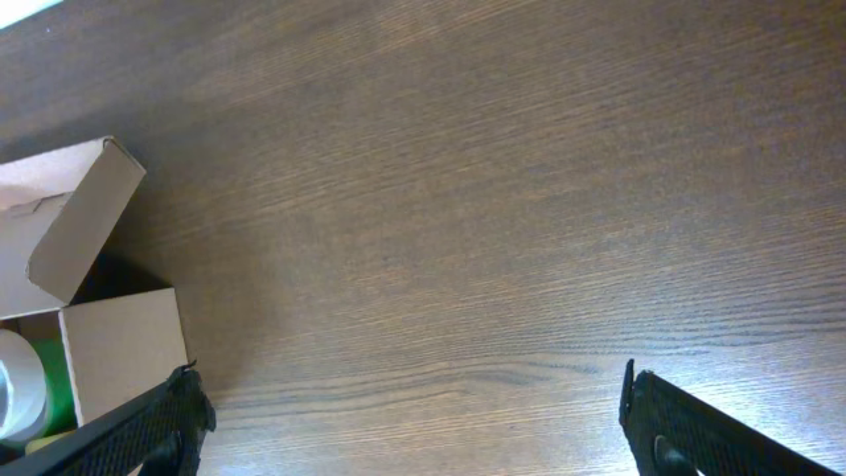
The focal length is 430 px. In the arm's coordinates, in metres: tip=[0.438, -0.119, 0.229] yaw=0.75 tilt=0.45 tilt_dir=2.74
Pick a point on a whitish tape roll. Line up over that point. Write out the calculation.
Whitish tape roll: at (31, 369)
Going straight down, the gripper lands at: (480, 277)
Error right in the image: about -0.358 m
Error up in the image: about -0.081 m
Image right, in the arm's axes = (cos(yaw), sin(yaw)) = (cos(0.75), sin(0.75)) = (0.732, 0.682)
Image up, in the arm's axes = (-sin(yaw), cos(yaw)) = (-0.682, 0.732)
Move = error right * image right + error up * image up = -0.358 * (0.732, 0.682) + (-0.081) * (-0.682, 0.732) = (-0.207, -0.303) m
Goal = tip + move = (0.438, -0.119) + (-0.207, -0.303) = (0.231, -0.422) m
Length of the move = sqrt((-0.207)^2 + (-0.303)^2) = 0.367 m
Lined up to begin with (within 0.02 m)? 0.367 >= 0.02, so no
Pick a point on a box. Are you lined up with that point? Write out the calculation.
Box: at (115, 362)
Going straight down, the gripper lands at: (480, 277)
Error right in the image: about -0.259 m
Error up in the image: about -0.064 m
Image right, in the arm's axes = (cos(yaw), sin(yaw)) = (cos(0.75), sin(0.75)) = (0.732, 0.682)
Image up, in the arm's axes = (-sin(yaw), cos(yaw)) = (-0.682, 0.732)
Move = error right * image right + error up * image up = -0.259 * (0.732, 0.682) + (-0.064) * (-0.682, 0.732) = (-0.146, -0.223) m
Goal = tip + move = (0.438, -0.119) + (-0.146, -0.223) = (0.292, -0.342) m
Length of the move = sqrt((-0.146)^2 + (-0.223)^2) = 0.267 m
Lined up (within 0.02 m)? 0.267 >= 0.02, so no
